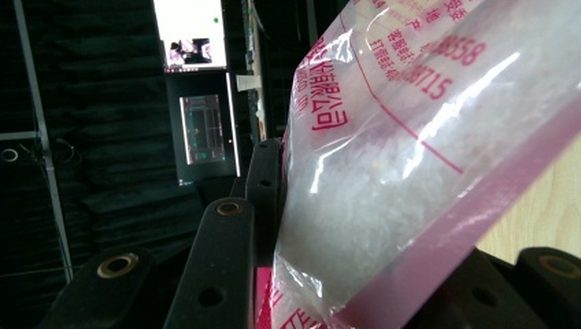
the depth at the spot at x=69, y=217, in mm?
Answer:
2055 mm.
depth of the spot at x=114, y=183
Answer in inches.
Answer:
81.0 in.
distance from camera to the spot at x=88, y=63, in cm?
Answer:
195.9 cm.
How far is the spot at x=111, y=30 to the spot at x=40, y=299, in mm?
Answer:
1952 mm.
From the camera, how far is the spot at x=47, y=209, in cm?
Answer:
203.9 cm.
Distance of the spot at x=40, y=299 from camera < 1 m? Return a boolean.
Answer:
False
